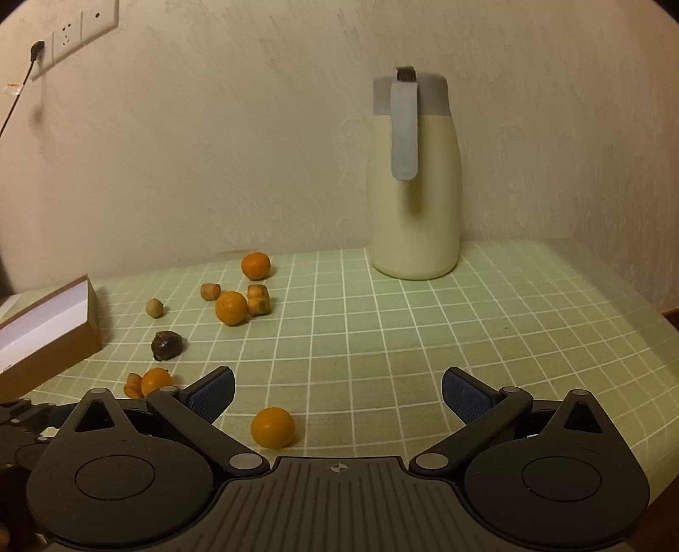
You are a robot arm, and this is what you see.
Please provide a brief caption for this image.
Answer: Robot gripper above a checked tabletop
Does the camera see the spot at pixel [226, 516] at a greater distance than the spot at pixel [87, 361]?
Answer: Nope.
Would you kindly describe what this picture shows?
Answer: A black two-fingered gripper faces a table with a green checked covering, on which there are several orange round fruits, a few small brown items, a dark object, an open box and a cream jug with a grey top and handle.
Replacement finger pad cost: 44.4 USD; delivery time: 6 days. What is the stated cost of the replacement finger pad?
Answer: The stated cost of the replacement finger pad is 44.4 USD.
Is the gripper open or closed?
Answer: Open
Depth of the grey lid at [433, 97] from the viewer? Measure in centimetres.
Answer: 29.1 centimetres.
